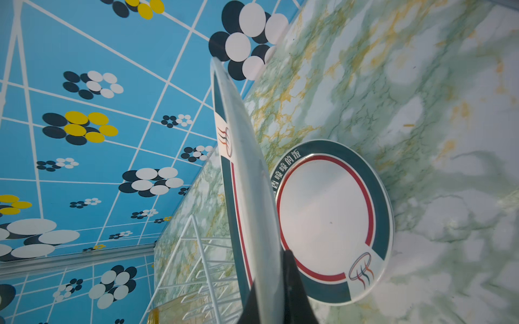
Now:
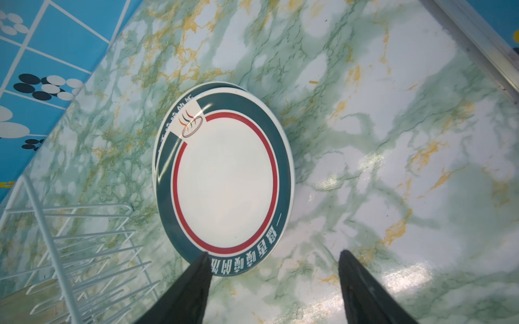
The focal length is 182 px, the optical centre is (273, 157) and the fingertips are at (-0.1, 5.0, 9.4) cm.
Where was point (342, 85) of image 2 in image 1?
[447, 124]
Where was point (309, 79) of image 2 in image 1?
[403, 123]
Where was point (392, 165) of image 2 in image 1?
out of view
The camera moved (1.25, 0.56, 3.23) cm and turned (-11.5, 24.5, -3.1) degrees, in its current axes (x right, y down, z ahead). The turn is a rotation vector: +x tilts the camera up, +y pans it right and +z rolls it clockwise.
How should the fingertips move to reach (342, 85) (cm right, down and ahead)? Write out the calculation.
Same point in image 1: (447, 124)
Lens distortion: small, but non-square pixels can throw off triangulation
Estimated depth ≈ 18.2 cm
Right of the camera ≈ 6.8 cm
Down from the camera ≈ -6.7 cm
Offset = (right, down, depth) − fingertips = (6.8, -6.7, 18.2) − (-0.1, 5.0, 9.4) = (6.9, -11.7, 8.8) cm
Would closing now pinch that exact spot? no
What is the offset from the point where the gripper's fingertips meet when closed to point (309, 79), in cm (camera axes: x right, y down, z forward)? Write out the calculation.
Same point in image 1: (403, 123)
Lens distortion: small, but non-square pixels can throw off triangulation
Estimated depth ≈ 19.4 cm
Right of the camera ≈ 3.8 cm
Down from the camera ≈ -7.8 cm
Offset = (right, down, depth) − fingertips = (3.8, -7.8, 19.4) − (-0.1, 5.0, 9.4) = (3.9, -12.8, 10.0) cm
Would closing now pinch that exact spot? no
